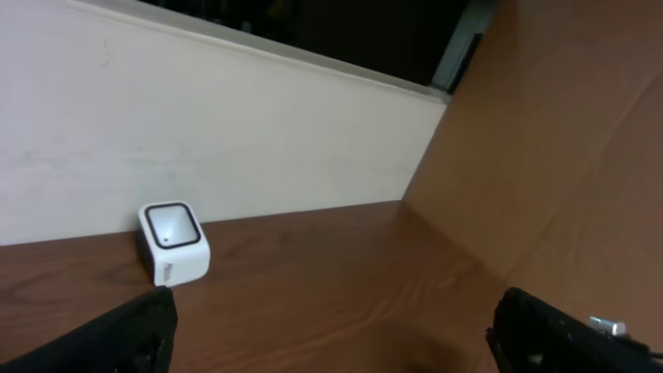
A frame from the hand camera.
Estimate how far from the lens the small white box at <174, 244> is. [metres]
Along the camera's viewing axis, the small white box at <174, 244> is 0.518 m out.
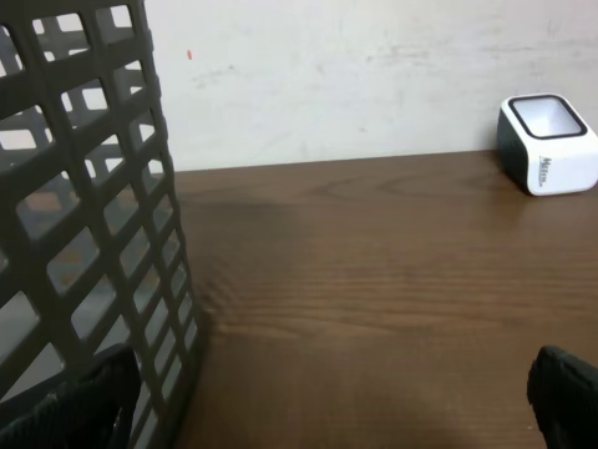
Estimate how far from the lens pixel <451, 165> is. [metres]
Along the camera's viewing axis, pixel <451, 165> is 0.547 m out.
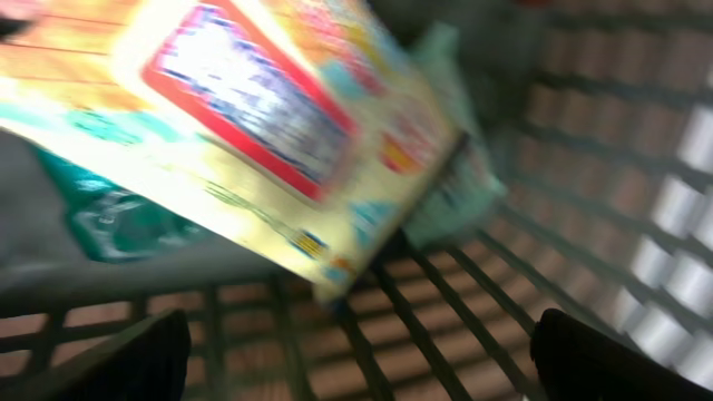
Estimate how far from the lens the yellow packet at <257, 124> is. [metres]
Along the camera's viewing axis, the yellow packet at <257, 124> is 0.133 m out.
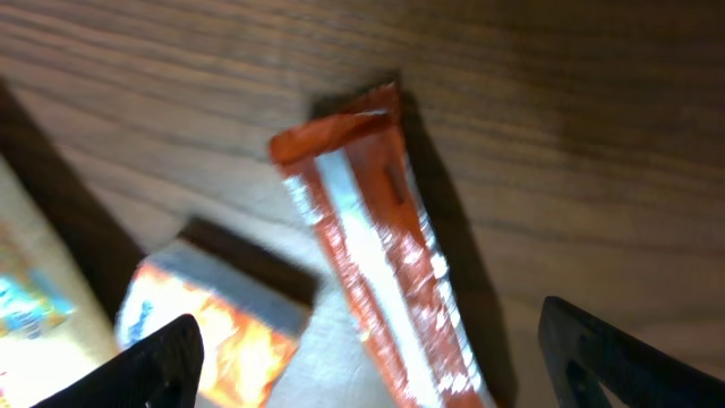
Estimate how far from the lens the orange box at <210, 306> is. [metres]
Along the camera's viewing axis, the orange box at <210, 306> is 0.151 m out.
